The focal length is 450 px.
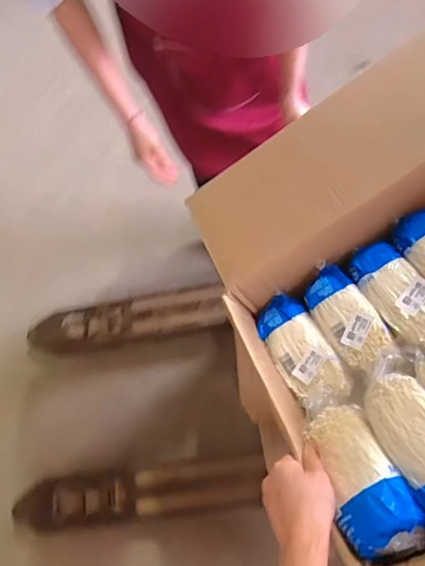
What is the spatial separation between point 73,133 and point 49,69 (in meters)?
0.28

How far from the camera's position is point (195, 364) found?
1501 mm

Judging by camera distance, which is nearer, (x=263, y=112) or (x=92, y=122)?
(x=263, y=112)

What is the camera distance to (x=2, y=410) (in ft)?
5.63

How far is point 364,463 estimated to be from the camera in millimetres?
440

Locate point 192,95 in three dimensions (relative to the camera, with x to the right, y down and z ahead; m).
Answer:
(-0.043, -0.411, 1.000)

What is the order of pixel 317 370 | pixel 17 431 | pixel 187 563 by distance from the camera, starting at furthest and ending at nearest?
pixel 17 431, pixel 187 563, pixel 317 370

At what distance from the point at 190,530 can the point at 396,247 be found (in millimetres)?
1098

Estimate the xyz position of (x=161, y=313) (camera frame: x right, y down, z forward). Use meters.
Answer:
(-0.166, 0.102, 1.477)

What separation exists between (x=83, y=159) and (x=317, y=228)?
1.55 meters

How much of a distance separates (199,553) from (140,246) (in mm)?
1026

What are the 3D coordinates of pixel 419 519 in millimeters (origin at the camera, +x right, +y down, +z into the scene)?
(194, 221, 402)

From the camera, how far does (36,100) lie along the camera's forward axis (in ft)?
5.62

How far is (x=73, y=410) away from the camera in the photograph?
174.1 cm

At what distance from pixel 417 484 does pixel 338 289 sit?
27.9 cm

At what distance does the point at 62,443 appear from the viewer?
5.635ft

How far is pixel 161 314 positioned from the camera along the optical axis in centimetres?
147.8

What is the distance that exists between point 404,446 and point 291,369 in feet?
0.68

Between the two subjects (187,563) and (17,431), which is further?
(17,431)

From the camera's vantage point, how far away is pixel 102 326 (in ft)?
4.82

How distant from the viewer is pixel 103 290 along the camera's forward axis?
5.687 ft

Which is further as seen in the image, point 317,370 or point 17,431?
point 17,431

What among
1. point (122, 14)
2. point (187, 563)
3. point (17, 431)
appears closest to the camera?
point (122, 14)
